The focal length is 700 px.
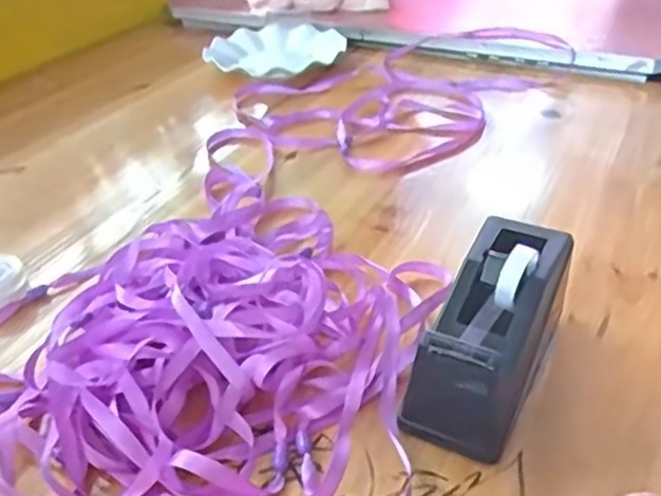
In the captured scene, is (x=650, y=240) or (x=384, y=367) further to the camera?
(x=650, y=240)

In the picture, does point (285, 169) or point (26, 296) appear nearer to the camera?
point (26, 296)

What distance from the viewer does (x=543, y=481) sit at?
374 mm

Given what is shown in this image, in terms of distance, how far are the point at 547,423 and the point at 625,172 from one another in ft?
1.11

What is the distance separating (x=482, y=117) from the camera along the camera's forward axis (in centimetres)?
76.3

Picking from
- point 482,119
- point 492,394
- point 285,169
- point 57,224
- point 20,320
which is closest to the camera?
point 492,394

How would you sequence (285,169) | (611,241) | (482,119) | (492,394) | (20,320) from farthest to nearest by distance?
(482,119) > (285,169) > (611,241) > (20,320) > (492,394)

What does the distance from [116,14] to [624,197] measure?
892 millimetres

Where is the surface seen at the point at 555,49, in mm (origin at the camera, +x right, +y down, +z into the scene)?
(285, -252, 882)

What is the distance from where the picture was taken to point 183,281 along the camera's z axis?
458mm

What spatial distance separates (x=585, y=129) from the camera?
73.5 centimetres

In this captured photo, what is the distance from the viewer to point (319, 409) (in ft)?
1.32

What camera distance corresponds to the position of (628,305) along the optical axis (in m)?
0.49

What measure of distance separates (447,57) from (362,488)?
0.69 meters

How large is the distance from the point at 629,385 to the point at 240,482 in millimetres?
246

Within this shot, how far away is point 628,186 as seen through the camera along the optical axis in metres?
0.64

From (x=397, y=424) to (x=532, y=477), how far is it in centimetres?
7.8

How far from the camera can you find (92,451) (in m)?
0.39

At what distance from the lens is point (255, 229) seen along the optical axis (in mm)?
581

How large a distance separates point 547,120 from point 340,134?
0.23 m

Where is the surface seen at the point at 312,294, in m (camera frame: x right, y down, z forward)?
(-0.012, 0.029, 0.438)

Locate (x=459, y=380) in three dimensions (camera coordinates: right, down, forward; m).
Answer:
(0.067, 0.069, 0.362)

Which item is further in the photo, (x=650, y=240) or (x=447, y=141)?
(x=447, y=141)
